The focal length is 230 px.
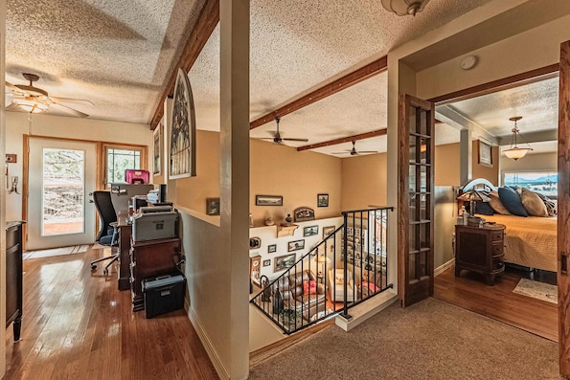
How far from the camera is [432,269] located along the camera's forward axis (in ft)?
8.33

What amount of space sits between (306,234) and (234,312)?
692 centimetres

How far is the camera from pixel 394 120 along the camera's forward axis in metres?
2.39

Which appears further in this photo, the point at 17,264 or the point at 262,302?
the point at 262,302

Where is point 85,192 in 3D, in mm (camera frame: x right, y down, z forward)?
(-4030, 47, 4856)

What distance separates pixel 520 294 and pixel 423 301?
1.14 metres

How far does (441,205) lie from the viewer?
3286 millimetres

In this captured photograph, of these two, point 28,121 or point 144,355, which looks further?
point 28,121

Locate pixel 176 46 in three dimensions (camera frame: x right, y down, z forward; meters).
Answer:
(-1.09, -1.45, 2.35)

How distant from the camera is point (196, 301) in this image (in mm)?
2093

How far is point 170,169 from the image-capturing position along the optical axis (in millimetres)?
3259

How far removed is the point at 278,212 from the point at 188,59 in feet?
19.0

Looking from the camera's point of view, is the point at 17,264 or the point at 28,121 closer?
the point at 17,264

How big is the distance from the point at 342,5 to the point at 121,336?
3135mm

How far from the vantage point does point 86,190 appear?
4866 millimetres

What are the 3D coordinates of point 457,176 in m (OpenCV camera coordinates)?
(4.40, -0.35, 5.86)

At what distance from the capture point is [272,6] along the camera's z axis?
5.65 ft

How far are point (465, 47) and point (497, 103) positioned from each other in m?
2.07

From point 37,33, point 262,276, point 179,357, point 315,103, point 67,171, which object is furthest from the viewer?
point 262,276

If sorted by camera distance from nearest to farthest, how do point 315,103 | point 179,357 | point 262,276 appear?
point 179,357 → point 315,103 → point 262,276

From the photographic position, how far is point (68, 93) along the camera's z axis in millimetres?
3561

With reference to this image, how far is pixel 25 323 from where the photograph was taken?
7.04 feet

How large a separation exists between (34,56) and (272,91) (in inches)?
104
